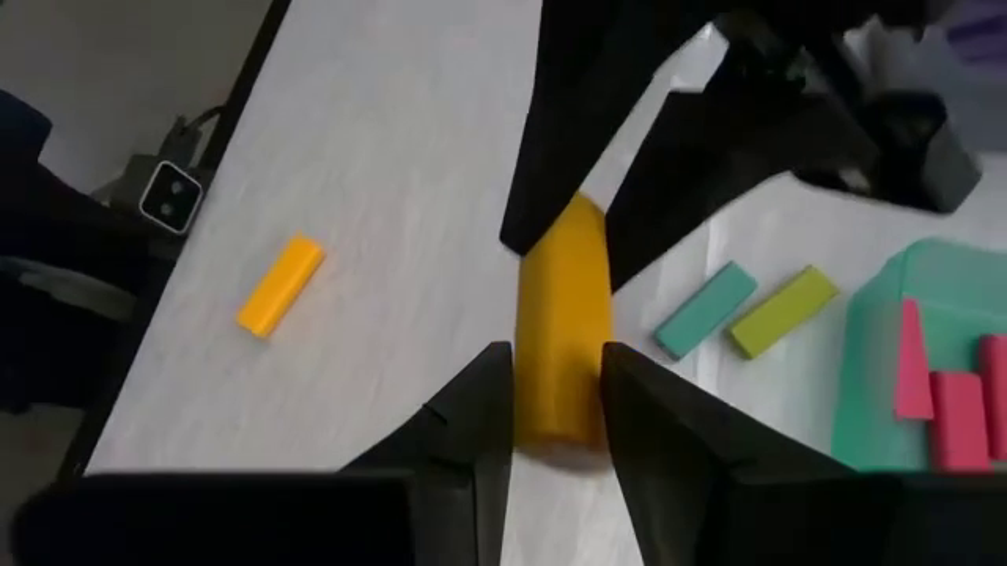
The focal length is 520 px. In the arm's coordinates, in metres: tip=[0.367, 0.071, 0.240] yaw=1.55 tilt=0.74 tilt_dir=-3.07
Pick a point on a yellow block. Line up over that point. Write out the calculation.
Yellow block: pixel (564, 293)
Spot straight below the gripper: (549, 371)
Offset right in the image ≈ 0.004 m
Offset up in the image ≈ 0.019 m
Image right, in the arm's axes = (cos(yaw), sin(yaw)) = (cos(1.55), sin(1.55)) = (0.021, 1.000)
Image up, in the arm's axes = (-sin(yaw), cos(yaw)) = (-1.000, 0.021)
Move = offset right · image right + offset up · image up = 0.004 · (0.021, 1.000) + 0.019 · (-1.000, 0.021) = (-0.019, 0.004) m
Target = tip + move = (0.367, 0.071) + (-0.019, 0.004) = (0.348, 0.075) m
Distance to move = √((-0.019)² + 0.004²) = 0.019 m
Lined up before moving (within 0.02 m)? 0.019 < 0.02, so yes
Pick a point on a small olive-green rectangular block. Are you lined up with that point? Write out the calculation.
Small olive-green rectangular block: pixel (809, 291)
Spot straight below the gripper: (549, 371)
Offset right in the image ≈ 0.172 m
Offset up in the image ≈ 0.095 m
Image right, in the arm's axes = (cos(yaw), sin(yaw)) = (cos(1.55), sin(1.55)) = (0.021, 1.000)
Image up, in the arm's axes = (-sin(yaw), cos(yaw)) = (-1.000, 0.021)
Move = offset right · image right + offset up · image up = 0.172 · (0.021, 1.000) + 0.095 · (-1.000, 0.021) = (-0.091, 0.174) m
Target = tip + move = (0.367, 0.071) + (-0.091, 0.174) = (0.276, 0.245) m
Distance to move = √((-0.091)² + 0.174²) = 0.196 m
Lined up (within 0.02 m)? 0.196 ≥ 0.02, so no
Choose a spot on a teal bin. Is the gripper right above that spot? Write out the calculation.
Teal bin: pixel (949, 274)
Spot straight below the gripper: (549, 371)
Offset right in the image ≈ 0.251 m
Offset up in the image ≈ 0.098 m
Image right, in the arm's axes = (cos(yaw), sin(yaw)) = (cos(1.55), sin(1.55)) = (0.021, 1.000)
Image up, in the arm's axes = (-sin(yaw), cos(yaw)) = (-1.000, 0.021)
Move = offset right · image right + offset up · image up = 0.251 · (0.021, 1.000) + 0.098 · (-1.000, 0.021) = (-0.093, 0.253) m
Target = tip + move = (0.367, 0.071) + (-0.093, 0.253) = (0.274, 0.324) m
Distance to move = √((-0.093)² + 0.253²) = 0.270 m
Lined up (within 0.02 m)? 0.270 ≥ 0.02, so no
